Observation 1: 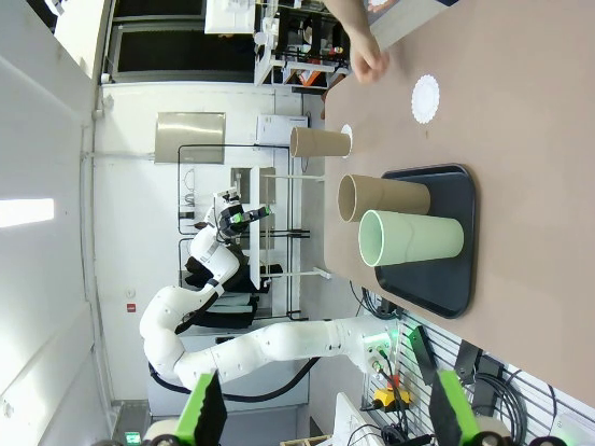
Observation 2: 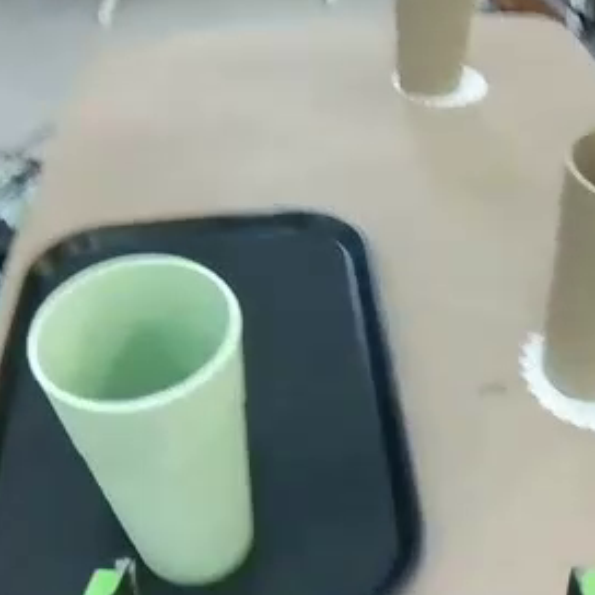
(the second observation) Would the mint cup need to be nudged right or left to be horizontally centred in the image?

right

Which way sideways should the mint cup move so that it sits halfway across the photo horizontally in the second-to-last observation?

left

